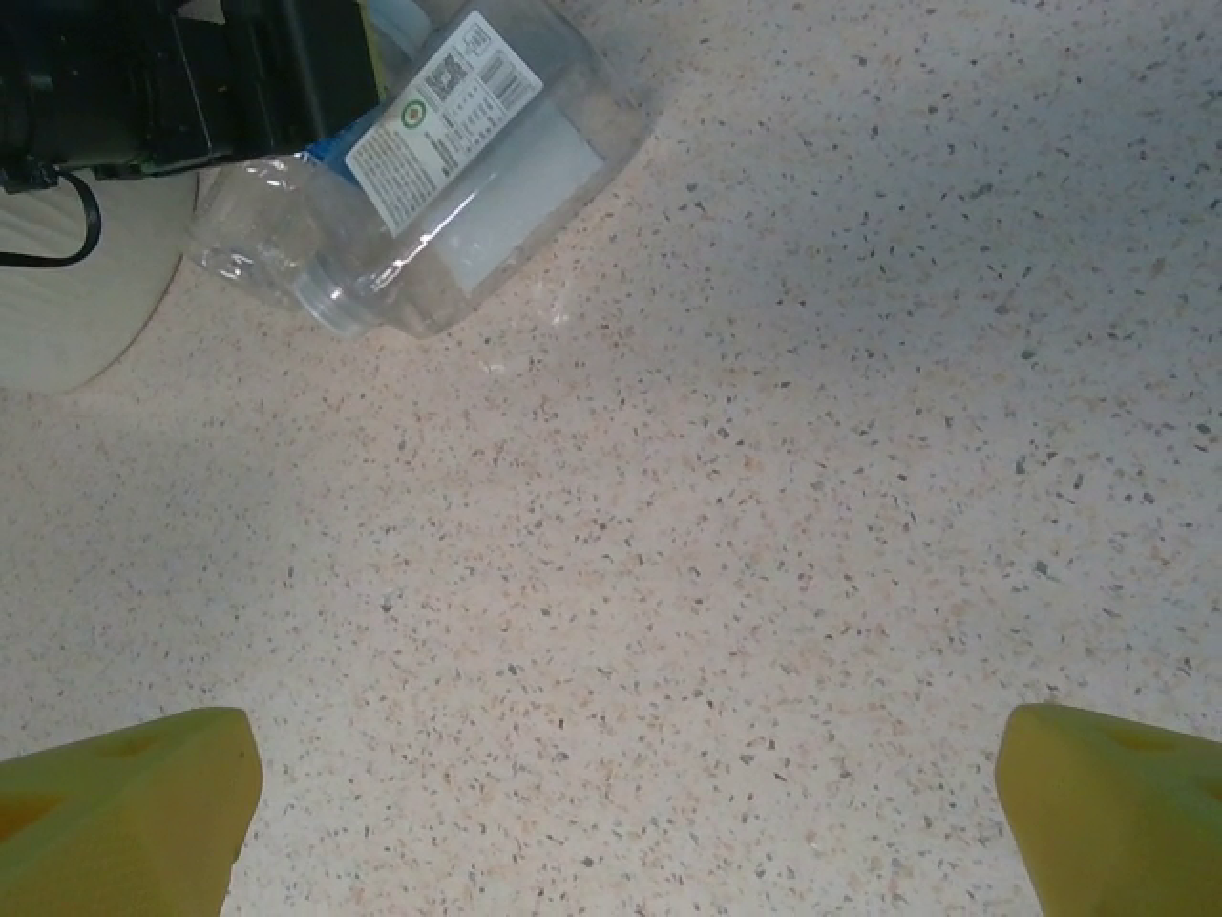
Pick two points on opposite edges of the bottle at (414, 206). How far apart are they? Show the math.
Real size ~ 16.3 cm
Edges: (301, 307), (591, 50)
Size in the image = sqrt((591 - 301)**2 + (307 - 50)**2) = 387 px
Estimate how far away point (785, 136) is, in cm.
29.1
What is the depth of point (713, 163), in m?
0.303
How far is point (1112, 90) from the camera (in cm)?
24.2
